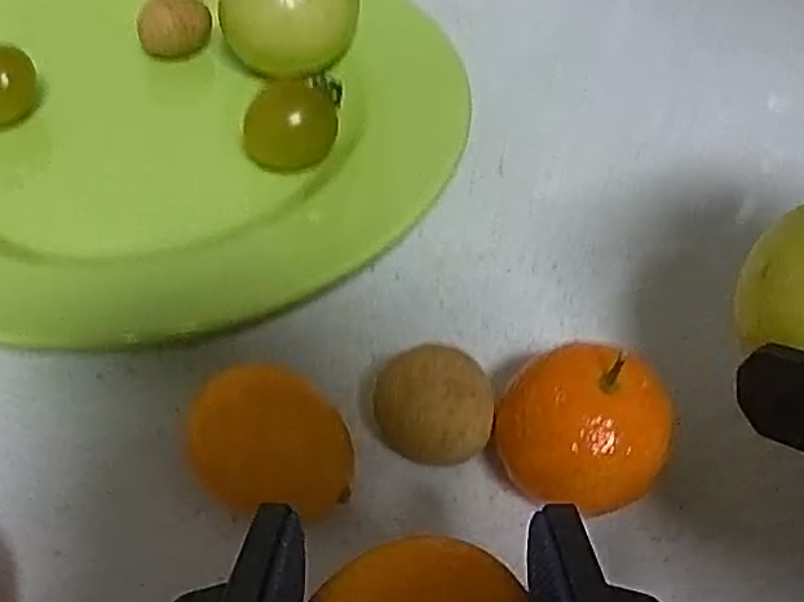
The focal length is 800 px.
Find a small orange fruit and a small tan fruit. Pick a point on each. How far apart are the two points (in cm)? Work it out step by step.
Small orange fruit: at (586, 424), depth: about 16.5 cm
Small tan fruit: at (434, 401), depth: about 17.7 cm
Gap in the image plane: about 3.2 cm
Depth gap = 17.7 - 16.5 = 1.2 cm
Straight-line distance = sqrt(gap in the image plane^2 + depth gap^2) = sqrt(3.2^2 + 1.2^2) = 3.4 cm
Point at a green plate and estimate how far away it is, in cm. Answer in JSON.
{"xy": [111, 220], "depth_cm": 22.6}
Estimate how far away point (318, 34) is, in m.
0.257
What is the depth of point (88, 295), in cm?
19.6
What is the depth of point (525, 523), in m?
0.183
